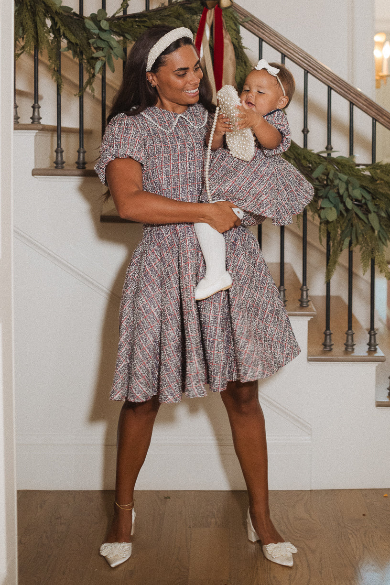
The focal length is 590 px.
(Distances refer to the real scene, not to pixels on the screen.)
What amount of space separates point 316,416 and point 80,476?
3.08 ft

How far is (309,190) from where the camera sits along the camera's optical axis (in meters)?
1.78

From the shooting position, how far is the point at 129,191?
5.37 feet

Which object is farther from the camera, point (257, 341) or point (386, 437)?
point (386, 437)

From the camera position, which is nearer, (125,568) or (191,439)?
(125,568)

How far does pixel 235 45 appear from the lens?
2.05m

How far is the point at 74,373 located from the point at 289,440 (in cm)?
86

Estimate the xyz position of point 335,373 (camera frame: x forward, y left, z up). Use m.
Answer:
(2.23, -0.53, -0.31)

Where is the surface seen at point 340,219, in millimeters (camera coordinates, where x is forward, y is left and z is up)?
(2113, -520, 263)

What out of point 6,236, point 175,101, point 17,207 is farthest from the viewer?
point 17,207

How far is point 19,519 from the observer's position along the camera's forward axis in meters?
2.03

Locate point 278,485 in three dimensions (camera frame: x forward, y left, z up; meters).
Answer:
(2.27, -0.32, -0.74)

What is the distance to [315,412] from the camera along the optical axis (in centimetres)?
224

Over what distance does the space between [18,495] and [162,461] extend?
552 mm

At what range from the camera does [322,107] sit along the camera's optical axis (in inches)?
126

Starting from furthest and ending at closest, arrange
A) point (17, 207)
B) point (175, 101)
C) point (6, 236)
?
point (17, 207)
point (175, 101)
point (6, 236)

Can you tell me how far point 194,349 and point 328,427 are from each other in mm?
827

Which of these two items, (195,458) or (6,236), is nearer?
(6,236)

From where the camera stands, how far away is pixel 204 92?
72.1 inches

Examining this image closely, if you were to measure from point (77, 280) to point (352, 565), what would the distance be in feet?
4.35

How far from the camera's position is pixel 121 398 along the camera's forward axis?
1.76 metres

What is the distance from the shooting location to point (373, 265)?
2.24 meters

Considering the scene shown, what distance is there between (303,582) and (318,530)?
0.94 feet
